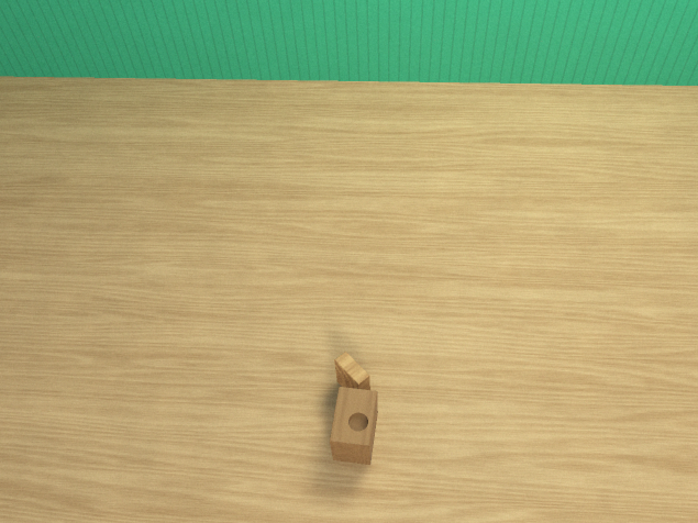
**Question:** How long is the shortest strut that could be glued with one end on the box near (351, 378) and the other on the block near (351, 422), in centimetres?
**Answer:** 0.6

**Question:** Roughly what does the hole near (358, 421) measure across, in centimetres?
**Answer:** 2.2

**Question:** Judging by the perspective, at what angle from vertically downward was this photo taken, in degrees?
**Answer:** 36

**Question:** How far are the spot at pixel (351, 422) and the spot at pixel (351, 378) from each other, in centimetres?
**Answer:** 5.3

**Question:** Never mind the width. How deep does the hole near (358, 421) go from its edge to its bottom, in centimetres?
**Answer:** 1.0

